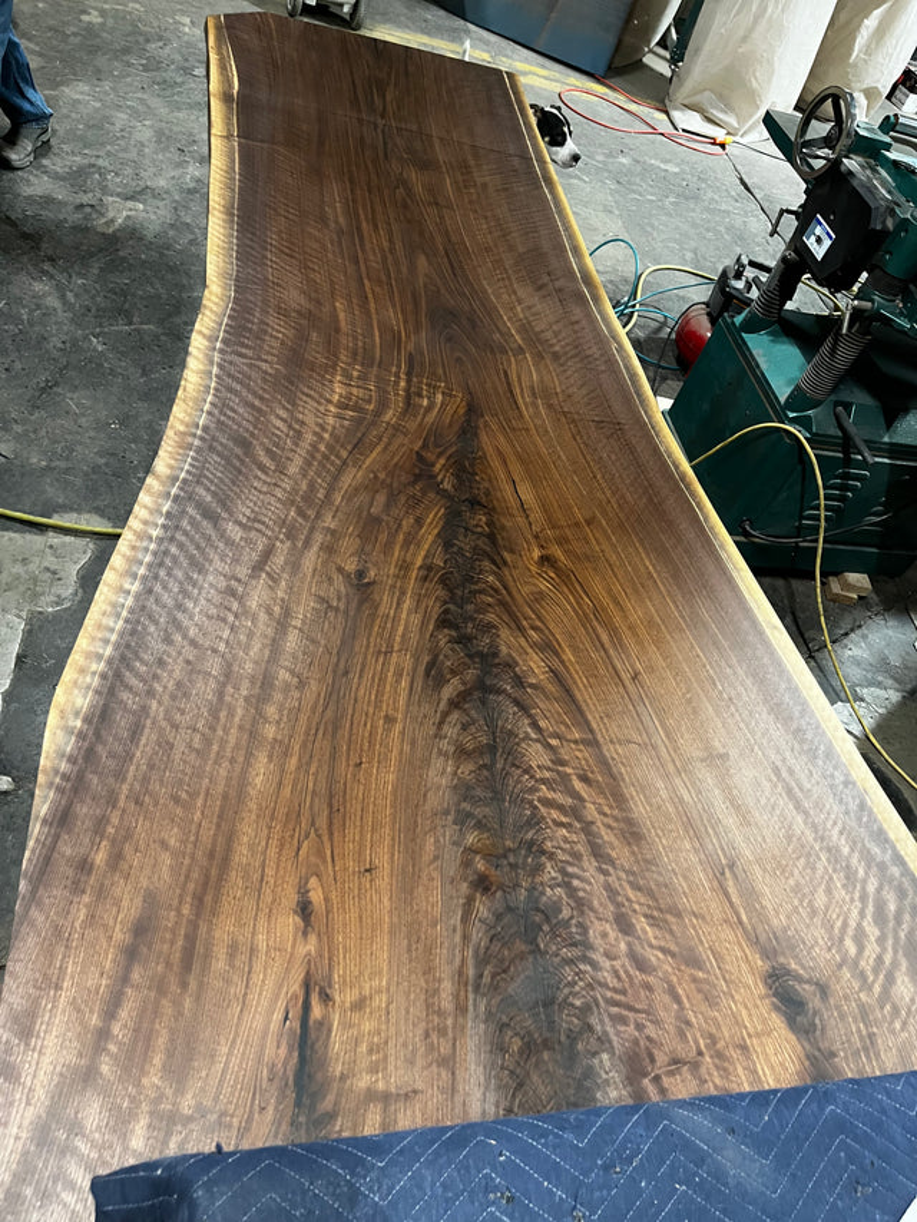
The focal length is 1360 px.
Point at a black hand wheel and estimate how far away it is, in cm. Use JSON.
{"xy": [828, 142], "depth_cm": 294.2}
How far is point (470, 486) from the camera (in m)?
2.077
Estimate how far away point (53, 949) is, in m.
1.578
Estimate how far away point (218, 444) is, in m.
2.001
